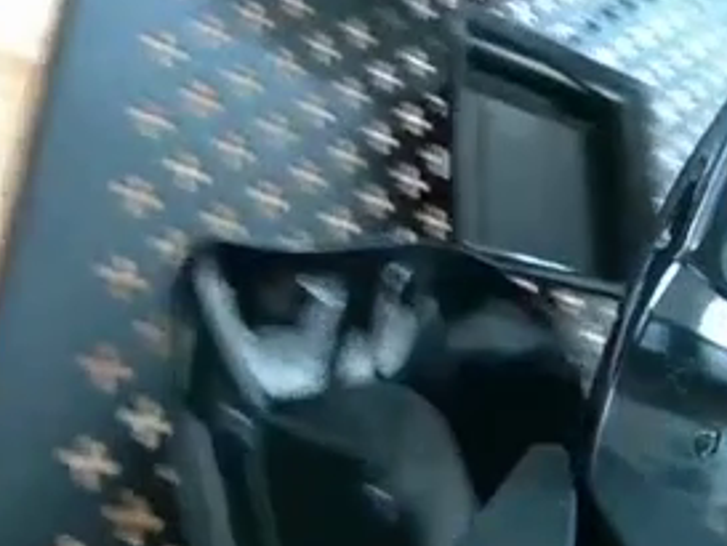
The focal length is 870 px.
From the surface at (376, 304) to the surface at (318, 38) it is 2.7in.
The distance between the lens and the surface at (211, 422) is 5.9in.
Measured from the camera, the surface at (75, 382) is 5.8in away.
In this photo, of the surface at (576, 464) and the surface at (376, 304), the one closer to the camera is the surface at (576, 464).
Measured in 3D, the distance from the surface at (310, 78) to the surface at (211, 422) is 3.2in.
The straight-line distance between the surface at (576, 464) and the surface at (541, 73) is 5.5in.
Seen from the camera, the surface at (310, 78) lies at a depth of 7.6in.
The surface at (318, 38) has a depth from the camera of 7.7in.
